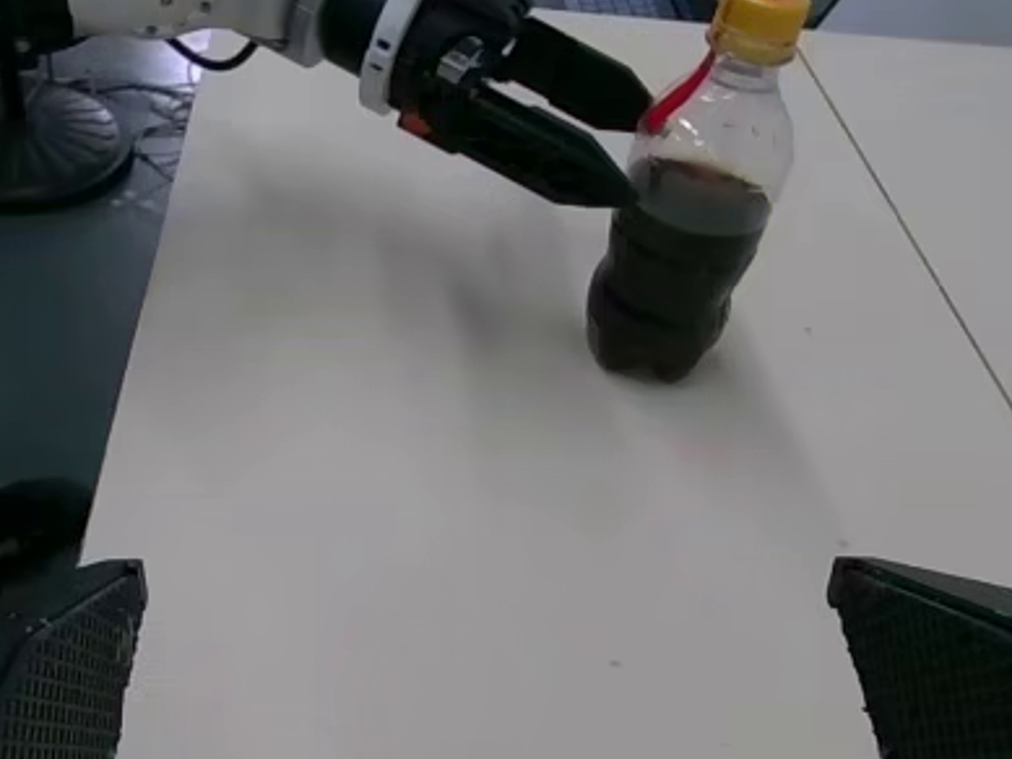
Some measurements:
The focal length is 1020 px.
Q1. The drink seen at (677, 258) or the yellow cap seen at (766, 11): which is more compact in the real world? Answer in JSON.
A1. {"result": "yellow cap"}

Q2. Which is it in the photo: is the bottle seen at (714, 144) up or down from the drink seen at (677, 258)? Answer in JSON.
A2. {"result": "up"}

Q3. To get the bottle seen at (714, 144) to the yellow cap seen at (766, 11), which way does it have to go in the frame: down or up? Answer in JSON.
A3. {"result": "up"}

